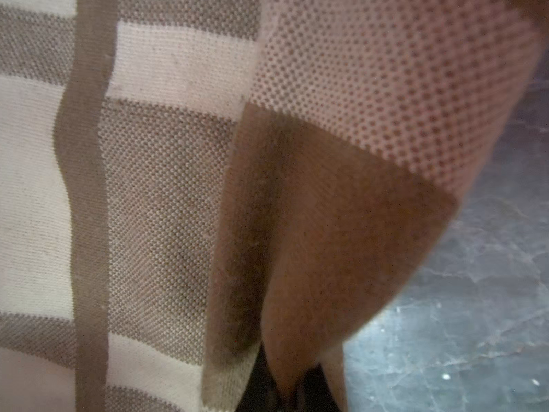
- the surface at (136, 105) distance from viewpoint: 9.4cm.
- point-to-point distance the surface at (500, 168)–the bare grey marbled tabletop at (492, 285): 5.0cm.
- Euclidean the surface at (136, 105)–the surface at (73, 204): 5.4cm.
